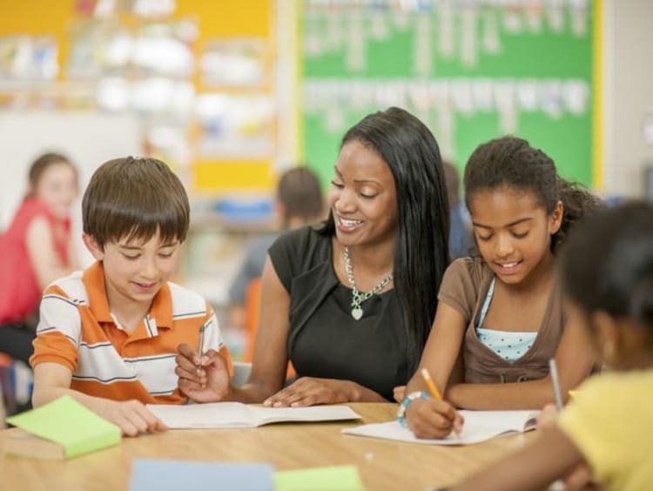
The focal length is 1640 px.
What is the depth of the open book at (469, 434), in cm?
233.1
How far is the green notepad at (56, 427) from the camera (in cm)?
224.0
